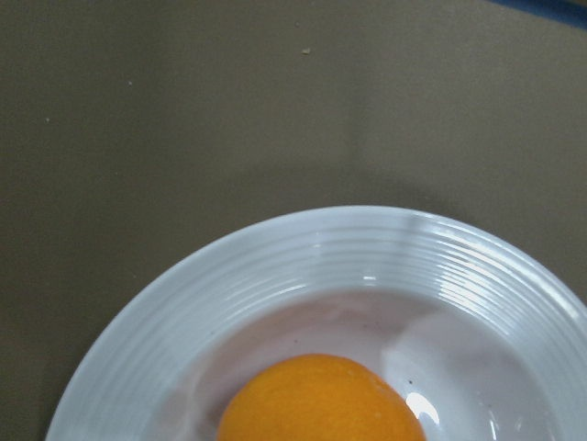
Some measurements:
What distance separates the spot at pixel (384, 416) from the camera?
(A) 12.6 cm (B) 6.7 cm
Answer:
(A)
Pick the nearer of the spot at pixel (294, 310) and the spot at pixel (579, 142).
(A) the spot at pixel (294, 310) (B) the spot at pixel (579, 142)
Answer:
(A)
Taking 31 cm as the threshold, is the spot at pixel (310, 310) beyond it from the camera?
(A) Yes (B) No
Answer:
(B)
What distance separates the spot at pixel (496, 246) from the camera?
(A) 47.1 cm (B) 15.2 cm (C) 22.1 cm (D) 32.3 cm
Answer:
(B)
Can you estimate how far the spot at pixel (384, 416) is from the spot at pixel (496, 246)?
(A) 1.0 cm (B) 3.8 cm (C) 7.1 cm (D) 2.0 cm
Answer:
(C)
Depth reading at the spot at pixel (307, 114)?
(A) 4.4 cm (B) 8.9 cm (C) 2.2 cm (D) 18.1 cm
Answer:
(D)
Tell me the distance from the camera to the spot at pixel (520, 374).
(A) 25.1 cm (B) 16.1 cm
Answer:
(B)
